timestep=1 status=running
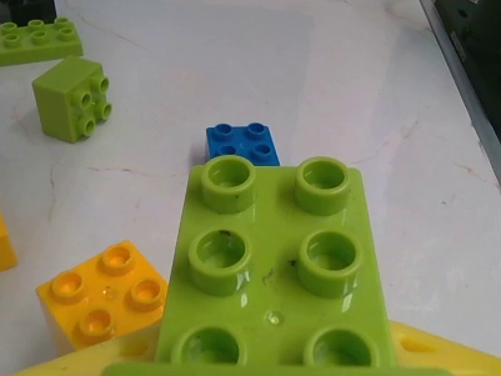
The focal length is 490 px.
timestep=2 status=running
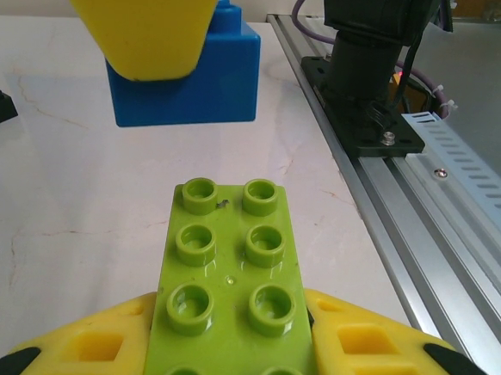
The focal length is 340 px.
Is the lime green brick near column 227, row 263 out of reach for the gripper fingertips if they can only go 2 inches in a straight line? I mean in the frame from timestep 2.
No.
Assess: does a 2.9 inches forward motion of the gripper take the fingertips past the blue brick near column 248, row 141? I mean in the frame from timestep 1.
No.
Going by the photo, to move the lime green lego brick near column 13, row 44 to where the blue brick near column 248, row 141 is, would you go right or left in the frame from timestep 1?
Right.
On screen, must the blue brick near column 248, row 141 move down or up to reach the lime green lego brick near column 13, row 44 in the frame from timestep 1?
Up.
